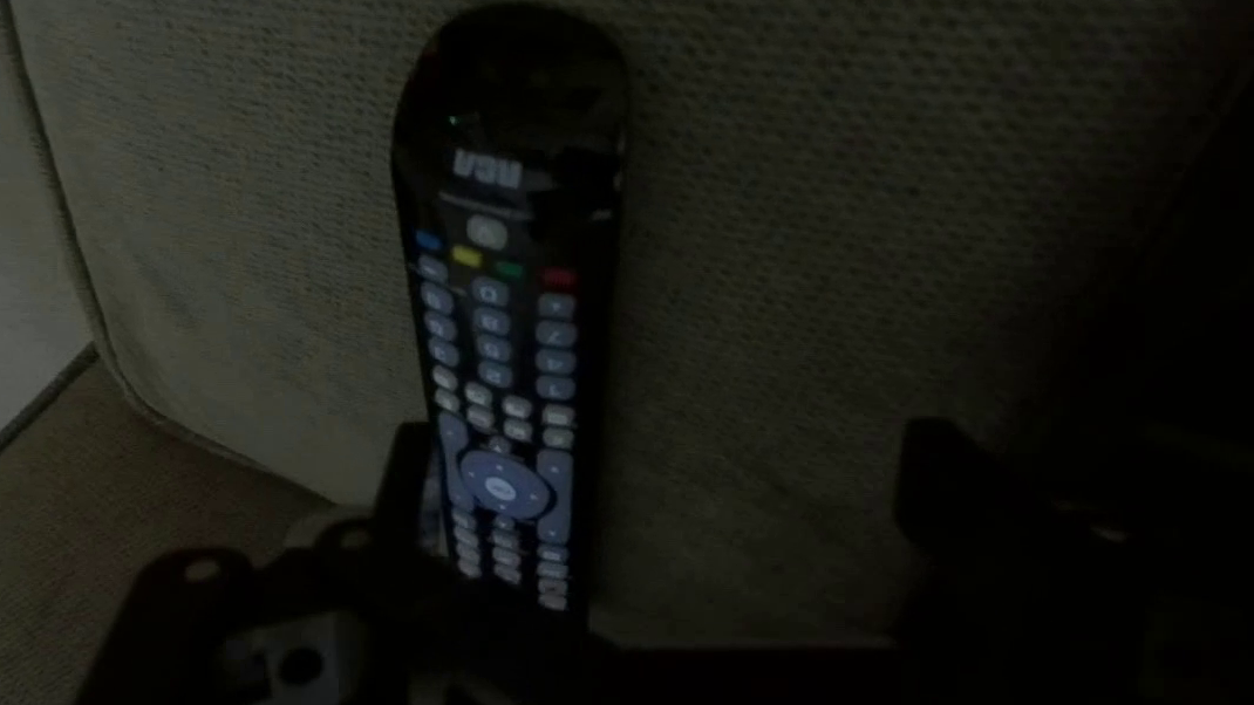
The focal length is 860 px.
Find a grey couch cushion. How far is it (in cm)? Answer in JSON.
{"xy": [926, 83], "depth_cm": 14.5}
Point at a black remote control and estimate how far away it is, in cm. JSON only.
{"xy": [510, 122], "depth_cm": 16.3}
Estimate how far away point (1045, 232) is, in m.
0.152
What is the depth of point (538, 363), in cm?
18.9
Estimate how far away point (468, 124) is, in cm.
16.5
